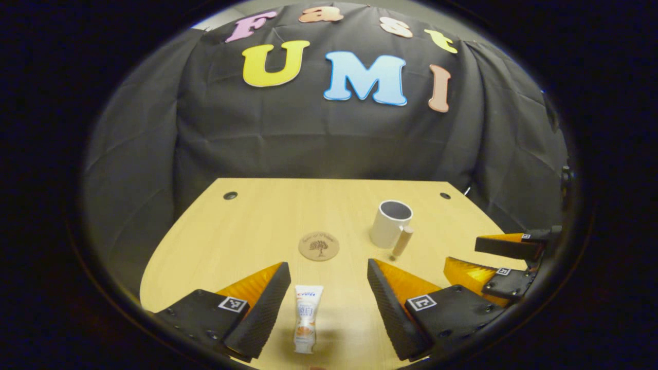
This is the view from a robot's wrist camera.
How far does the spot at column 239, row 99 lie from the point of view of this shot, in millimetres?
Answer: 663
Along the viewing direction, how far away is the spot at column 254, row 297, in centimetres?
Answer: 7.3
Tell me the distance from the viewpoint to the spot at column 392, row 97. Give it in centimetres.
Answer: 67.0
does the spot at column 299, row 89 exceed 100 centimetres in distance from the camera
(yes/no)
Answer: No.
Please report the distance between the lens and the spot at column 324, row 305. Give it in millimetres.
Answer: 234
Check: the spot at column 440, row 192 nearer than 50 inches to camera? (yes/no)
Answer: Yes.
